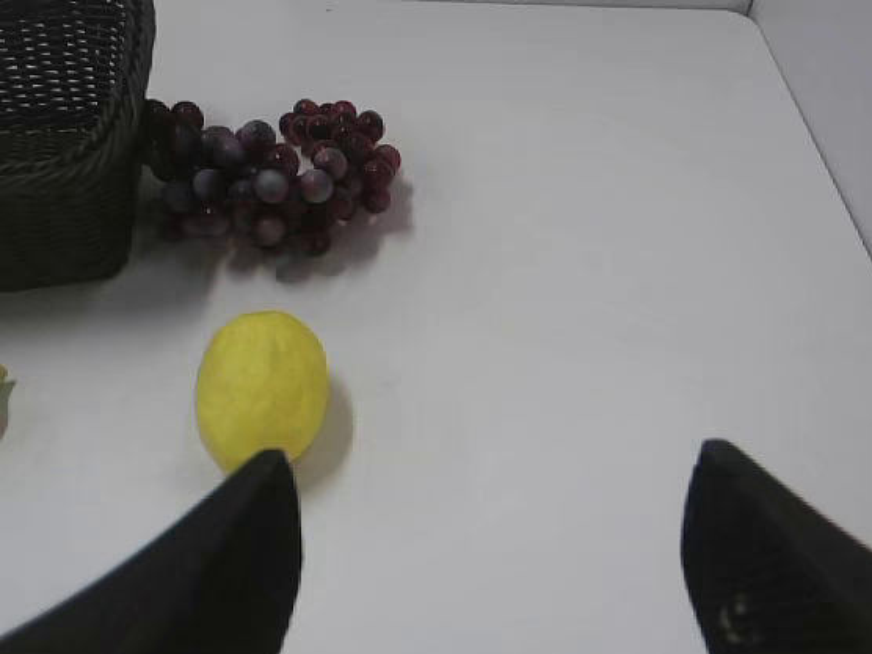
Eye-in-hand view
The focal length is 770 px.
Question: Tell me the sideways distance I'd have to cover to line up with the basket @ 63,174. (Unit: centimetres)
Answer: With respect to the gripper tips, the lateral displacement of the basket @ 63,174 is 20.0 centimetres left.

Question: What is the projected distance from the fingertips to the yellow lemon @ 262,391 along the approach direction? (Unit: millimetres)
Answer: Looking down the gripper's axis, the fingertips are behind the yellow lemon @ 262,391 by 214 millimetres.

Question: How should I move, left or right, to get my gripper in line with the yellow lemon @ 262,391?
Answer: To bring the tool in line with the yellow lemon @ 262,391, nudge it left.

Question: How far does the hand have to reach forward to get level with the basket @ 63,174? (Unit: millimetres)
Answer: Along the tool axis, the basket @ 63,174 sits beyond the tool tip by 274 millimetres.

